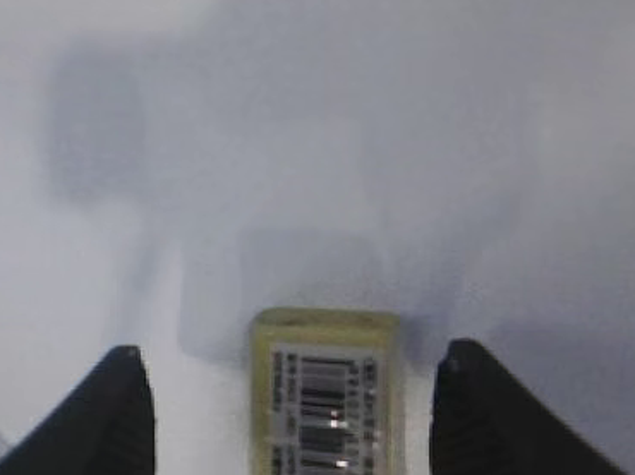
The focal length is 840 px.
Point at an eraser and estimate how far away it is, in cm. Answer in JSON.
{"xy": [328, 422], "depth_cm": 12.4}
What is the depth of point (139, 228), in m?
0.141
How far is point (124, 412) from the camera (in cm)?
10.0
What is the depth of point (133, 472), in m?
0.105
